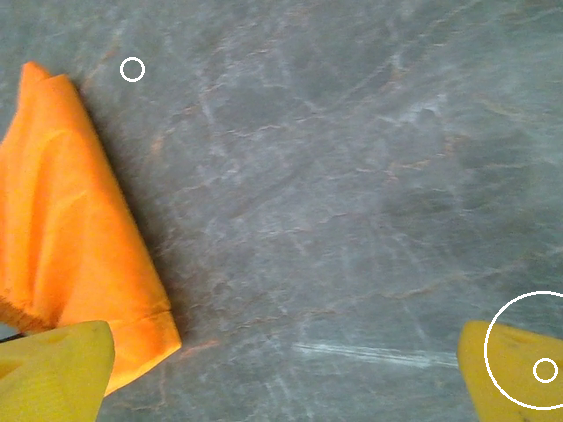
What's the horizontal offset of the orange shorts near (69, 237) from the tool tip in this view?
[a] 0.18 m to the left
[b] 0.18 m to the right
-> [a]
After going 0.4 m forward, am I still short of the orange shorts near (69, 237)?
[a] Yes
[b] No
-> [b]
